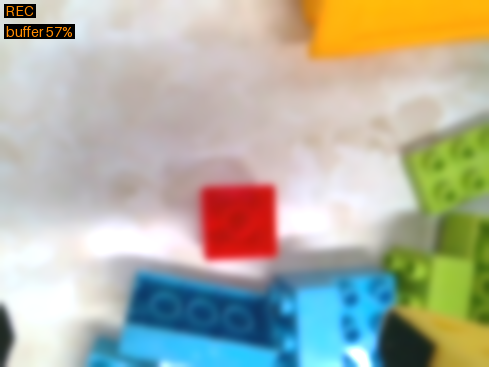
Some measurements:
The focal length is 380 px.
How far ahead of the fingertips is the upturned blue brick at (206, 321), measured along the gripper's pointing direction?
5.0 cm
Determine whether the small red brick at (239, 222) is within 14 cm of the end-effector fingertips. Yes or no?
yes
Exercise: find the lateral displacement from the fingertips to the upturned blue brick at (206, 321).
0.6 cm right
